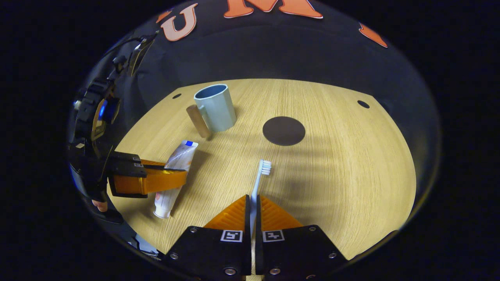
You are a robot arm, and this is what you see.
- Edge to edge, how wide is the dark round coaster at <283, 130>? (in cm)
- The dark round coaster at <283, 130>: about 9.2 cm.
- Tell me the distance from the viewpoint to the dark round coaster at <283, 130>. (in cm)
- About 25.3 cm from the camera.
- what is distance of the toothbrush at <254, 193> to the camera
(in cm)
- That's 15.1 cm.
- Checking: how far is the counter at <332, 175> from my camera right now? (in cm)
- It's 17.3 cm away.
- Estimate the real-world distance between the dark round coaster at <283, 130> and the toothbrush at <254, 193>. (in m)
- I get 0.158 m.
